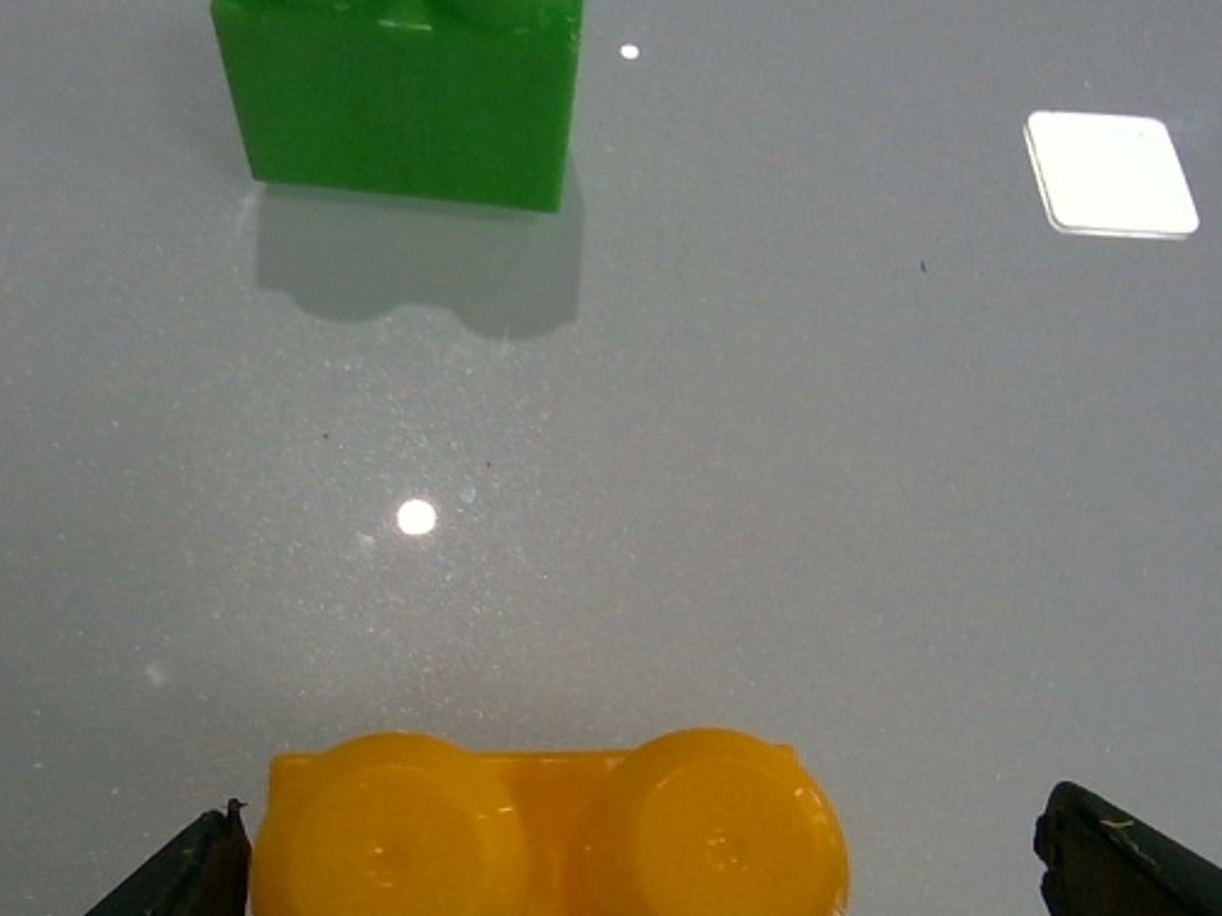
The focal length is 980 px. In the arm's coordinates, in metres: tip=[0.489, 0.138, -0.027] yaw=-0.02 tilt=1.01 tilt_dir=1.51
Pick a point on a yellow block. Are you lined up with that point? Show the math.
Yellow block: pixel (542, 882)
Going straight down, the gripper lands at: (614, 795)
Error right in the image ≈ -0.007 m
Error up in the image ≈ -0.008 m
Image right, in the arm's axes = (cos(yaw), sin(yaw)) = (cos(-0.02), sin(-0.02)) = (1.000, -0.020)
Image up, in the arm's axes = (-sin(yaw), cos(yaw)) = (0.020, 1.000)
Move = error right · image right + error up · image up = -0.007 · (1.000, -0.020) + (-0.008) · (0.020, 1.000) = (-0.007, -0.008) m
Goal = tip + move = (0.489, 0.138) + (-0.007, -0.008) = (0.482, 0.130) m
Distance to move = √((-0.007)² + (-0.008)²) = 0.011 m
Lined up (within 0.02 m)? 0.011 < 0.02, so yes
